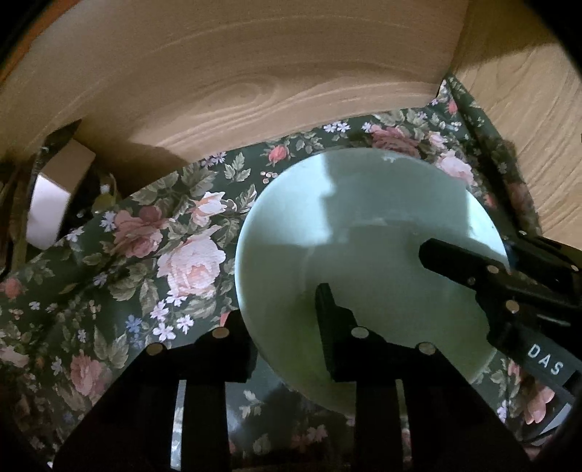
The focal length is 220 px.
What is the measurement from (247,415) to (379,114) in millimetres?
320

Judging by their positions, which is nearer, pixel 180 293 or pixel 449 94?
pixel 180 293

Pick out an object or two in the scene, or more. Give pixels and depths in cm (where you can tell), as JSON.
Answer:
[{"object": "small box", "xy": [54, 196]}, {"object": "pale green bowl", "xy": [363, 254], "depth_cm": 14.1}, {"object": "floral cloth", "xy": [146, 254], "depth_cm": 15.6}, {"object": "wooden wall", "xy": [254, 72], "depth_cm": 15.2}]

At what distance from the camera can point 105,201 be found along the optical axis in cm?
12.0

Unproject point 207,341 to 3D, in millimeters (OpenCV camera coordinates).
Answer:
(-31, 40, 72)

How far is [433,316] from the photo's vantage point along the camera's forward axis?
4.45 inches

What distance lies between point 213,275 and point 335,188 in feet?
0.329

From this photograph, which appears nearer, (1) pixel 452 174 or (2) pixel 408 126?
(1) pixel 452 174

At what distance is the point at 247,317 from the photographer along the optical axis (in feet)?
0.268

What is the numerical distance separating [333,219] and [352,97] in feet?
0.533

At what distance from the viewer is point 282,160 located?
0.204m

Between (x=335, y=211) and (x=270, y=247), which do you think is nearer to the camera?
(x=270, y=247)

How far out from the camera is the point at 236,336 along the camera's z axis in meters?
0.076

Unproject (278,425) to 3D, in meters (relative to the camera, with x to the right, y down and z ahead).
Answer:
(-0.008, 0.121, 0.102)

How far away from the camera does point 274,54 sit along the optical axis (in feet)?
0.466

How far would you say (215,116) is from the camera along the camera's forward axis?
17.4cm

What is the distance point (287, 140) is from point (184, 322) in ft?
0.616

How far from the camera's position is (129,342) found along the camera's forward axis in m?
0.122
